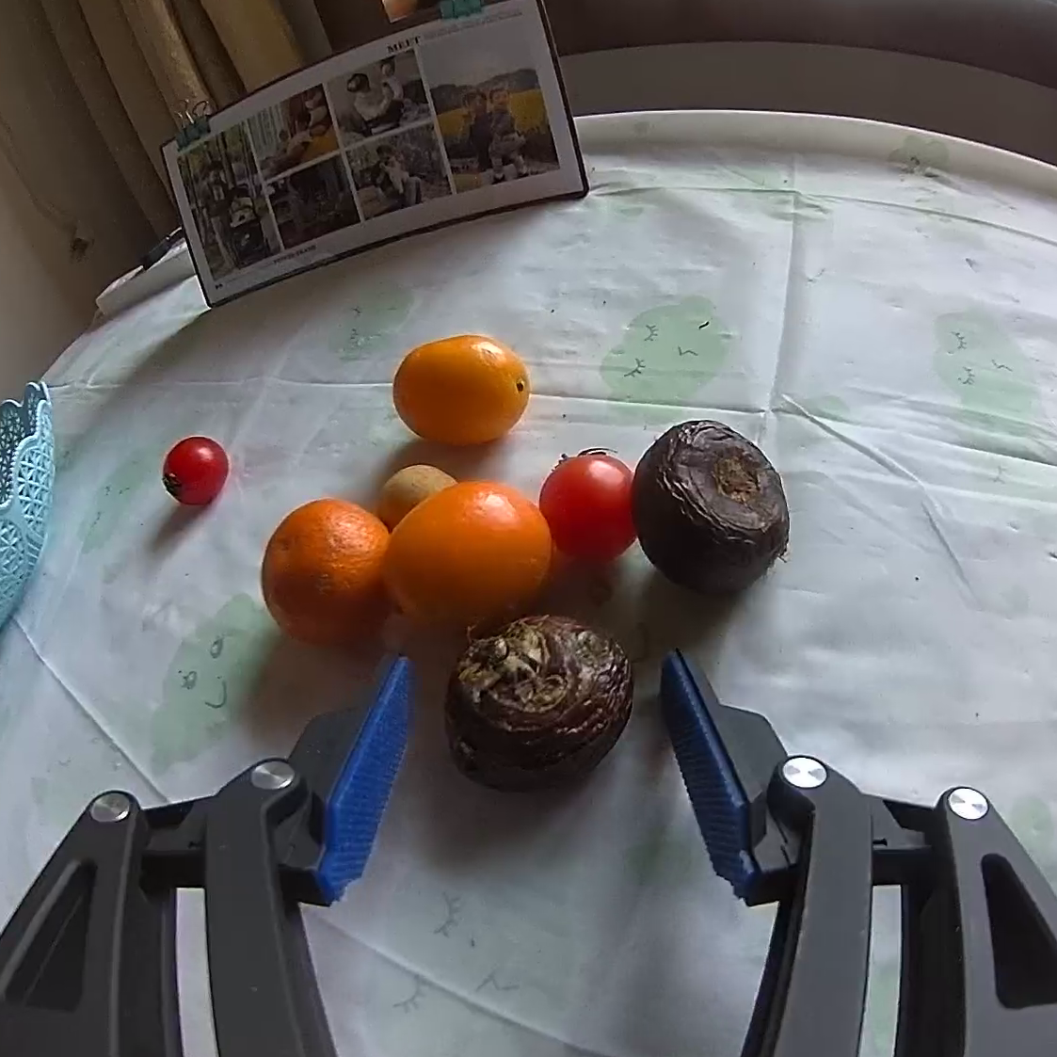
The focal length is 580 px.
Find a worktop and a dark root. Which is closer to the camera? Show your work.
Worktop: at (968, 458), depth ≈ 13.8 cm
Dark root: at (539, 703), depth ≈ 10.7 cm
Comparison: 10.7 < 13.8
Closer to the camera: dark root
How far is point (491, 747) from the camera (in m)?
0.105
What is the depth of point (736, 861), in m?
0.067
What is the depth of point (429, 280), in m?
0.283
